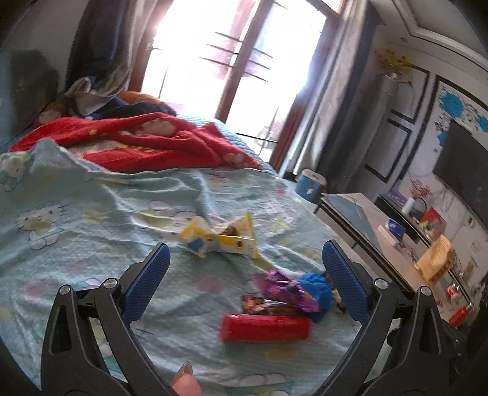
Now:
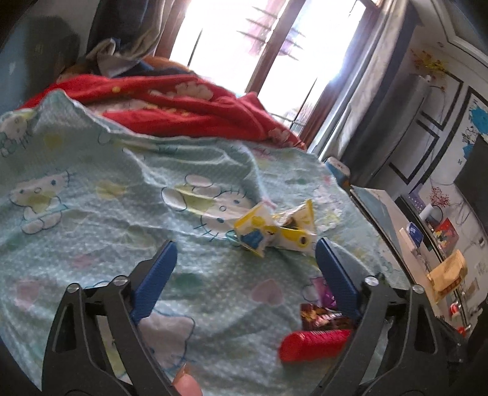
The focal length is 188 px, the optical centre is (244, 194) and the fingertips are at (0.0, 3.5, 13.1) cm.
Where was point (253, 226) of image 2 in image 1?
[195, 235]
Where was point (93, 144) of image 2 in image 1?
[78, 182]
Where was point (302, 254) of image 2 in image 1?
[242, 256]
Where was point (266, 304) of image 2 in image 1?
[207, 293]
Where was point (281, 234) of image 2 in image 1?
[219, 240]
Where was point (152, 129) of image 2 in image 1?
[123, 166]
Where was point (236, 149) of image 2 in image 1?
[191, 177]
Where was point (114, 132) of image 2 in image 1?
[93, 172]
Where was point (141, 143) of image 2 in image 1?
[115, 179]
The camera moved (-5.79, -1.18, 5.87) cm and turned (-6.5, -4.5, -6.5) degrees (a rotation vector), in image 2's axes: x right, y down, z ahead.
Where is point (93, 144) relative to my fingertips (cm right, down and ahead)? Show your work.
Same point in image 1: (78, 182)
Lens distortion: too large to triangulate
Depth ≈ 18.7 cm
Right of the camera ≈ -20.4 cm
Down from the camera ≈ -6.7 cm
Offset = (right, down, depth) − fingertips = (-20.4, -6.7, 18.7) − (0.0, 3.5, 13.1) = (-20.4, -10.2, 5.6) cm
Between the fingers? no
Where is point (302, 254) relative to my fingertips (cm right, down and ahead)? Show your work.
Same point in image 1: (242, 256)
Lens distortion: too large to triangulate
Depth ≈ 20.3 cm
Right of the camera ≈ 6.7 cm
Down from the camera ≈ 7.0 cm
Offset = (right, down, depth) − fingertips = (6.7, 7.0, 20.3) − (0.0, 3.5, 13.1) = (6.7, 3.5, 7.2) cm
Between the fingers? no
